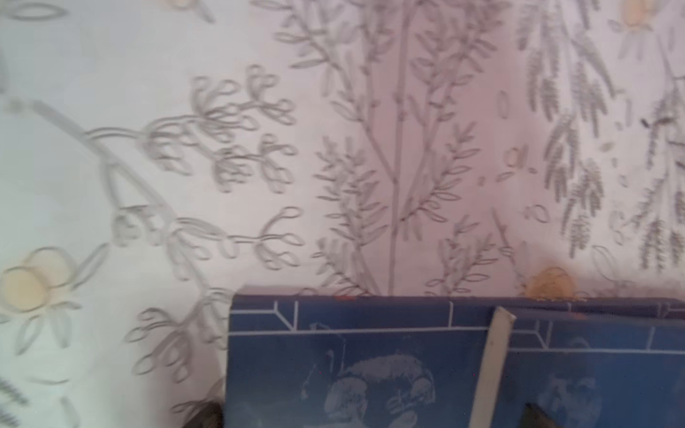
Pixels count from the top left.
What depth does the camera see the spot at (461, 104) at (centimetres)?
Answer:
10.0 centimetres.
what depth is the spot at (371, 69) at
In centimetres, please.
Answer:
9.3 centimetres.
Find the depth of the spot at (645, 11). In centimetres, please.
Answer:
10.9 centimetres.
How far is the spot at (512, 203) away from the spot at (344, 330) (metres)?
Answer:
0.070 metres.
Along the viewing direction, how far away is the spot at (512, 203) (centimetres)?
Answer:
10.7 centimetres.
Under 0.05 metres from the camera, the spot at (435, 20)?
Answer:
No.
